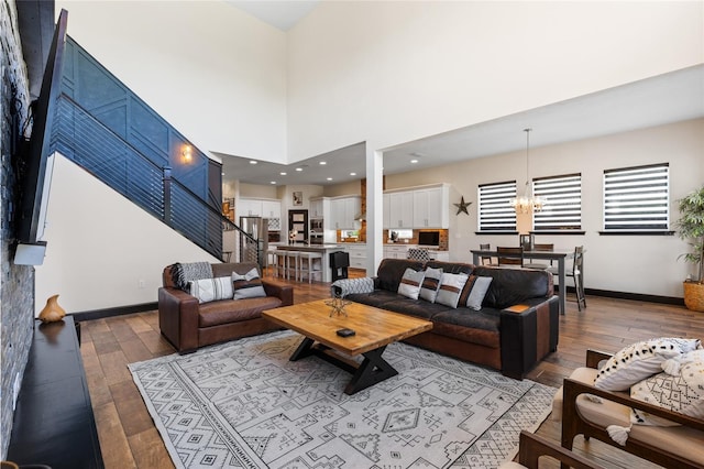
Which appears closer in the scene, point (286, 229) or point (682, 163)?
point (682, 163)

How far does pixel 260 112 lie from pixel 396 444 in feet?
23.4

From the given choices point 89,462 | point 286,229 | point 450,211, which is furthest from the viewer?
point 286,229

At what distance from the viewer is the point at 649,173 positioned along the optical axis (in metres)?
5.73

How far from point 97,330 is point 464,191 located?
783 centimetres

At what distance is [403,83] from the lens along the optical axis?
17.3 ft

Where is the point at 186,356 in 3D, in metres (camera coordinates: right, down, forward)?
(-1.72, 1.26, 3.34)

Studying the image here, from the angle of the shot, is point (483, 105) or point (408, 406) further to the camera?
point (483, 105)

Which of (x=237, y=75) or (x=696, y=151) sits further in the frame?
(x=237, y=75)

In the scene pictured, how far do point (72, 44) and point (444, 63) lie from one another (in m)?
6.02

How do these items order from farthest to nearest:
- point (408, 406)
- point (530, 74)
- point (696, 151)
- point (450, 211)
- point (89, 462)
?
point (450, 211), point (696, 151), point (530, 74), point (408, 406), point (89, 462)

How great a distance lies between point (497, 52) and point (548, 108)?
1007 mm

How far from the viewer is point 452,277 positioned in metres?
3.75

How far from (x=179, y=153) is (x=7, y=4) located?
16.5 ft

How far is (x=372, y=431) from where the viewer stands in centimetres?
208

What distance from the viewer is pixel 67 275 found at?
4.60 meters

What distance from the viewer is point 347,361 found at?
3.00 metres

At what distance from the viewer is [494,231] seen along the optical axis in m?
7.75

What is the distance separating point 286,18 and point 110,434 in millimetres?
8239

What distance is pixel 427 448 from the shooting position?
1.92m

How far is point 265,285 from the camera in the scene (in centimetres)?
437

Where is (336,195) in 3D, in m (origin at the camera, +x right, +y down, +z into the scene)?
(-0.59, -1.44, 11.84)

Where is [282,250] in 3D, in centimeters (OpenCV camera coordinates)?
(-196, 45, 902)
